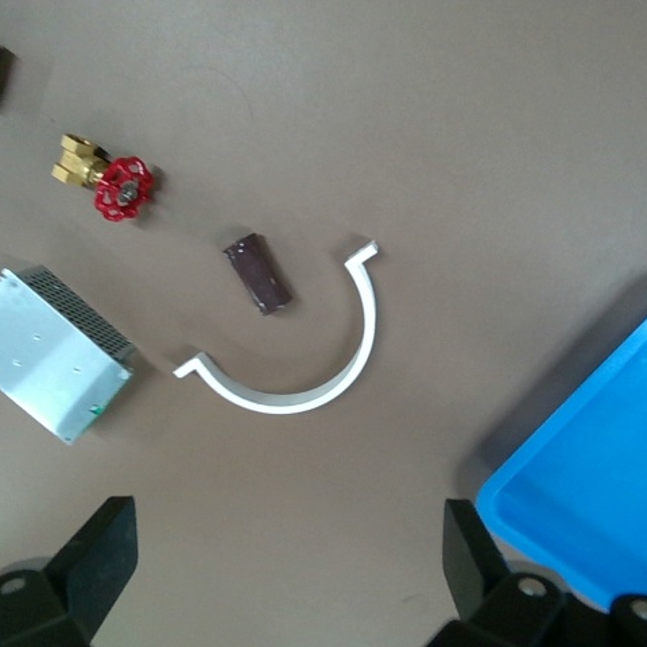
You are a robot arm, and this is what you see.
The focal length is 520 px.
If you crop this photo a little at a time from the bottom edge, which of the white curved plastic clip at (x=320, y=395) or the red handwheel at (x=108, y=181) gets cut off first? The white curved plastic clip.
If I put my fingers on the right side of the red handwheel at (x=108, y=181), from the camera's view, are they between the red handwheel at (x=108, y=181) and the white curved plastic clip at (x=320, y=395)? Yes.
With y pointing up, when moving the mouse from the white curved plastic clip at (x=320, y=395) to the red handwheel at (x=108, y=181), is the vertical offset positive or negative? Positive.
